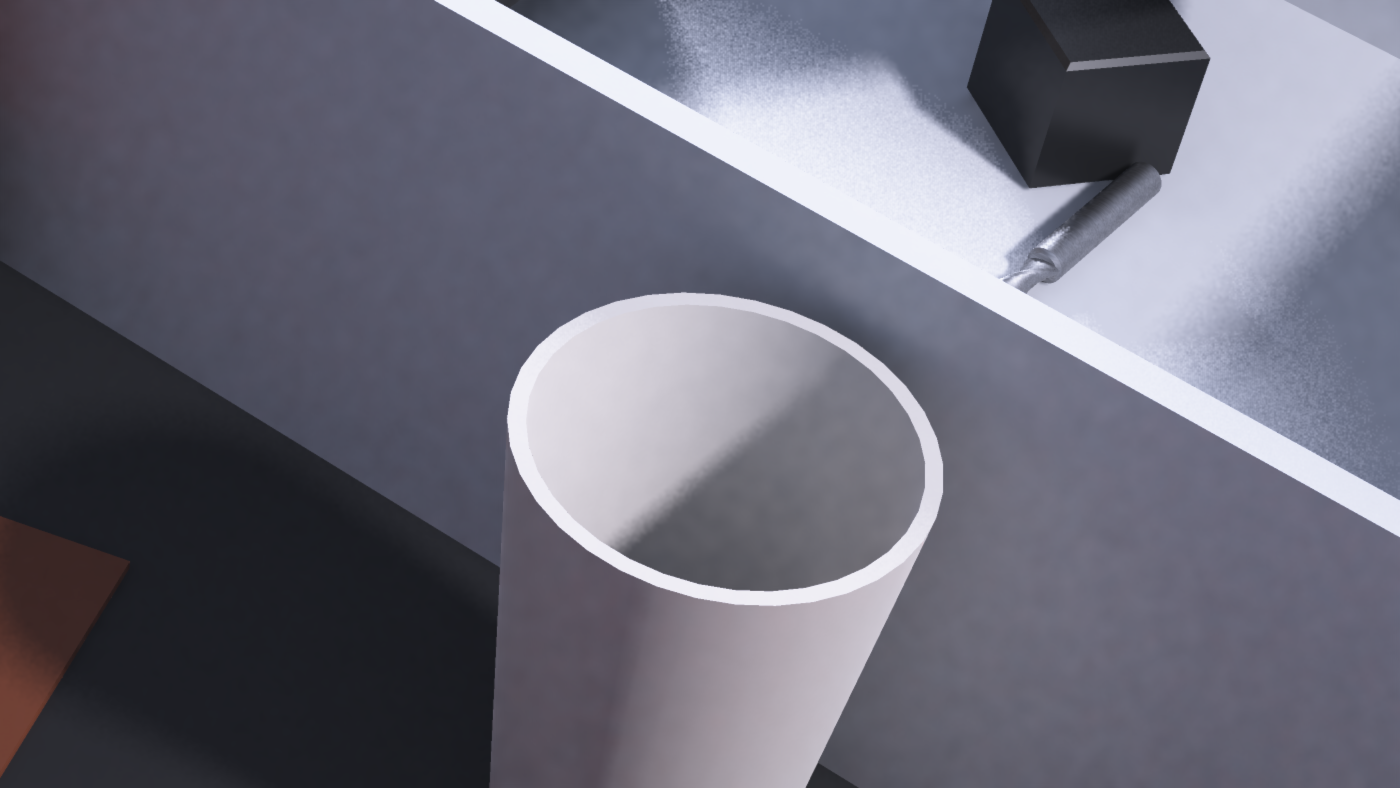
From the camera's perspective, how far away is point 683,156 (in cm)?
57.6

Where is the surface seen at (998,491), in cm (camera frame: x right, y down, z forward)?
(5.1, 1.7, 57.6)

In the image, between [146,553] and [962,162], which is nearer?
[146,553]

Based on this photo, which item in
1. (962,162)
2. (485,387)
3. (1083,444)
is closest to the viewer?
(1083,444)

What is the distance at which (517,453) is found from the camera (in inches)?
21.03

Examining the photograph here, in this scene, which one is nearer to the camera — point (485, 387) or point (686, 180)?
point (686, 180)

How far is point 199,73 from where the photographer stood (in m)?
0.634

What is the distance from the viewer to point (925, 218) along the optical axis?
758mm

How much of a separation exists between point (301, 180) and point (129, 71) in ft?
0.138

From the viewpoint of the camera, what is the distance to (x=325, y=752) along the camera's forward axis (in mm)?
619

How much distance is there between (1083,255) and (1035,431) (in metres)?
0.193

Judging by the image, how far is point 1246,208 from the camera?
782 millimetres

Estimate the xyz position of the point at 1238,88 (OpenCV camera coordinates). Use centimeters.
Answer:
(13.0, -7.4, 81.5)

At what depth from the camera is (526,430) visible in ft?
1.767

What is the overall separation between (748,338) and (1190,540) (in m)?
0.082

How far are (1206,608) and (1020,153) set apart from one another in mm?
228

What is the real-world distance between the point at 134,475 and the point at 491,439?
7.4cm

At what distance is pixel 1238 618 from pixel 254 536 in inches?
7.86

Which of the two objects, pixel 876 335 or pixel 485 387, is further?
pixel 485 387

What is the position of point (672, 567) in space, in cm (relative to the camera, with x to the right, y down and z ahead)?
(-0.5, 3.1, 60.3)

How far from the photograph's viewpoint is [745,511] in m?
0.593

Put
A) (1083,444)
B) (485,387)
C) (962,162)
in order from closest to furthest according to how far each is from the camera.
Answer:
(1083,444)
(485,387)
(962,162)

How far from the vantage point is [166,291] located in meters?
0.674
